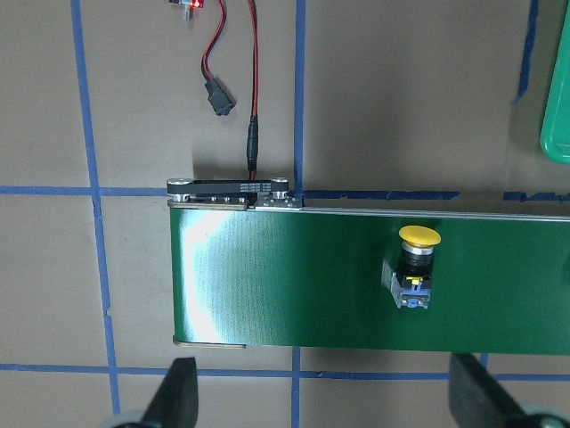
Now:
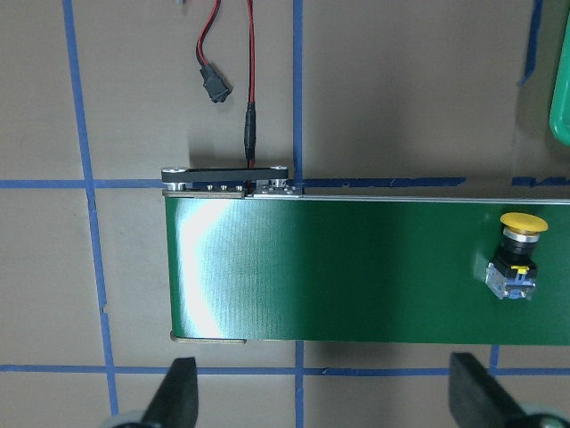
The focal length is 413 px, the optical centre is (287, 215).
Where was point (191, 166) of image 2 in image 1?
[194, 176]
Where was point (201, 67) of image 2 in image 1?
[206, 81]
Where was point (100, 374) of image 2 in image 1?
[102, 375]
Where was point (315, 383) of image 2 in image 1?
[311, 386]
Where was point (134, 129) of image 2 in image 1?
[139, 139]
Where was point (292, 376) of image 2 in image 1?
[289, 379]
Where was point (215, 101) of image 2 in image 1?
[219, 114]
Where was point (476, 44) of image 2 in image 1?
[472, 64]
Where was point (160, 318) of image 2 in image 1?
[162, 322]
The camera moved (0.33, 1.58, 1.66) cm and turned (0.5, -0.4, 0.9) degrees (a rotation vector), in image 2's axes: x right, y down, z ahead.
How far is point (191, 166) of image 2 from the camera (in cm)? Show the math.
In image 1: (194, 176)
Lens distortion: small
Without the rotation = (194, 176) rotated by (-0.5, 0.4, -0.9) degrees = (197, 181)
Disparity in y = 181 - 166 = 15 px
Pixels from centre = 181 - 215 = -34 px
Depth = (focal length * move down - pixels from centre * move ahead) / disparity = (413 * 1.58 - (-34) * 1.66) / 15 = (652.54 - (-56.44)) / 15 = 708.98 / 15 = 47.3 cm
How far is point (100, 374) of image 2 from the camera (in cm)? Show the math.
In image 1: (102, 375)
Lens distortion: small
Without the rotation = (102, 375) rotated by (-0.5, 0.4, -0.9) degrees = (107, 382)
Disparity in y = 382 - 374 = 8 px, too small to triangulate
Depth by eye ~ 53.0 cm
